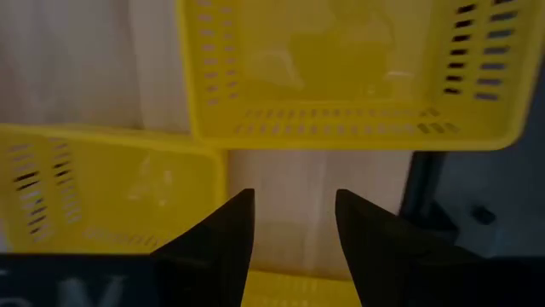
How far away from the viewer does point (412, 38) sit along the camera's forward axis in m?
0.164

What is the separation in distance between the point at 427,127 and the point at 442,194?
2.642 ft

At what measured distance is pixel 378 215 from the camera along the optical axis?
0.082m

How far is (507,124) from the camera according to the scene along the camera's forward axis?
0.121m

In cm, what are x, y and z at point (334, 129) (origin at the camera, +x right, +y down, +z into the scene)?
(3.2, -1.5, 14.9)

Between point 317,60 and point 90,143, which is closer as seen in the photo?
point 317,60

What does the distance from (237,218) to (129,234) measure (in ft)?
0.638

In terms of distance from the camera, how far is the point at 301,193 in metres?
0.207

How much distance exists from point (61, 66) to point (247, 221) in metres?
0.206

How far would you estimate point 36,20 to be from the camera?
0.191m

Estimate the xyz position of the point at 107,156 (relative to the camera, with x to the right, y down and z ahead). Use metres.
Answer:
(-0.132, 0.000, 0.217)

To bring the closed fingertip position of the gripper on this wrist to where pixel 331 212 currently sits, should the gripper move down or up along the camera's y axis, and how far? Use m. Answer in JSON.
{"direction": "down", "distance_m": 0.024}

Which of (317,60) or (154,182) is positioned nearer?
(317,60)

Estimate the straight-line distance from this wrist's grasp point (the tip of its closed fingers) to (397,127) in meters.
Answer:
0.076

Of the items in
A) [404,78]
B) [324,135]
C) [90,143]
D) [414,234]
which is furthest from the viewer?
[90,143]

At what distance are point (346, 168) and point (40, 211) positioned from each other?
0.227 metres

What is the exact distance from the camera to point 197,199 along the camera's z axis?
0.218m

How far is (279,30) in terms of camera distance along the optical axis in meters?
0.172

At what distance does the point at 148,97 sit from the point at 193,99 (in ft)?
0.261

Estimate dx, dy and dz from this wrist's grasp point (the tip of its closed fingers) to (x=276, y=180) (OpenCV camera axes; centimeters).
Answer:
(-0.9, -0.1, 9.7)

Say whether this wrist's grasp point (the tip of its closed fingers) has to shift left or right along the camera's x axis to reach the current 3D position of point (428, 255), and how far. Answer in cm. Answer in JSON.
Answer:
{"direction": "right", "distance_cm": 2.3}

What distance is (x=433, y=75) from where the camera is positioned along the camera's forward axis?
0.543 ft

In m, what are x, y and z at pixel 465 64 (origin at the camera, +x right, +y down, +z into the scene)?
(0.099, -0.048, 0.142)

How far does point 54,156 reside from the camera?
0.206m

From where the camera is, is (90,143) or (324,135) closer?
(324,135)

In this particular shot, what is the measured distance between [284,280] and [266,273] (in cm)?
1.9

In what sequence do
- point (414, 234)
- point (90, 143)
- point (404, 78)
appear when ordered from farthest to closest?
point (90, 143) → point (404, 78) → point (414, 234)
